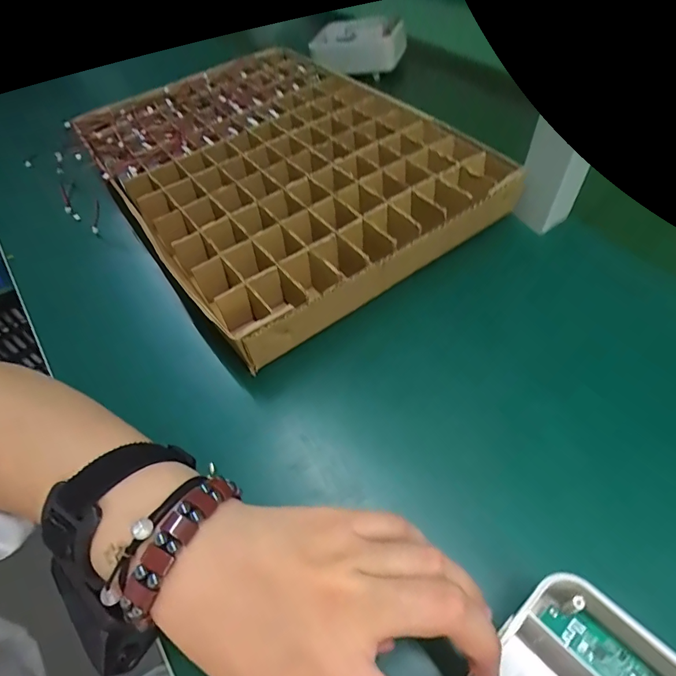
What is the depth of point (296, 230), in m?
0.40
